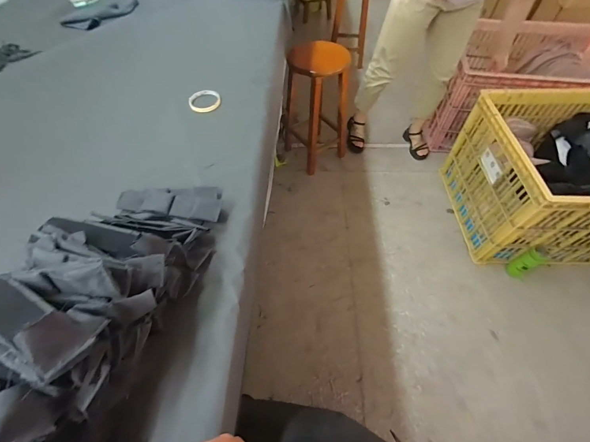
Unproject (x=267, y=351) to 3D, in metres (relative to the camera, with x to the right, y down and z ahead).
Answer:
(-0.116, 0.548, 1.192)

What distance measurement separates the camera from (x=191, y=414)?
0.385 metres

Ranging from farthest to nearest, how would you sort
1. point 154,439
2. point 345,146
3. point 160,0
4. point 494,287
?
1. point 345,146
2. point 494,287
3. point 160,0
4. point 154,439

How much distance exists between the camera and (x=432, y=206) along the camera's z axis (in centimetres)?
156.9

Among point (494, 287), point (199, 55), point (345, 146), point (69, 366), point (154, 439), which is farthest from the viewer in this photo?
point (345, 146)

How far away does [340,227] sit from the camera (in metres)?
1.498

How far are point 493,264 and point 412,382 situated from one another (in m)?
0.713

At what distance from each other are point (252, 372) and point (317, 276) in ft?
1.609

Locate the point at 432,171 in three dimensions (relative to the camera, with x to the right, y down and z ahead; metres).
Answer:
(0.851, -0.308, 1.777)

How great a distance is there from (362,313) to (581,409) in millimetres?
925

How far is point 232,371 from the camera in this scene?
42.3 centimetres

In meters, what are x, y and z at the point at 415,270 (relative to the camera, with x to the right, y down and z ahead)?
(0.586, 0.242, 1.399)

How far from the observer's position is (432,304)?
1319 millimetres

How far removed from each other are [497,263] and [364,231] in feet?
2.100

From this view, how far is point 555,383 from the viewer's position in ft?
4.044

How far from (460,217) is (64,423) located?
1725mm

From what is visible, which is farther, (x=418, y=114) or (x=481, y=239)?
(x=418, y=114)

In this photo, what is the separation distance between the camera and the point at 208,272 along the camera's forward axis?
0.491 meters

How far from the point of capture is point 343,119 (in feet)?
5.419

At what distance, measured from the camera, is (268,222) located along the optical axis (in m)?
1.571

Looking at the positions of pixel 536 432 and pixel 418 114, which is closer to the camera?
pixel 536 432

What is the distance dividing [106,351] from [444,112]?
2.078 meters

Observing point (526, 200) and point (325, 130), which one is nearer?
point (526, 200)
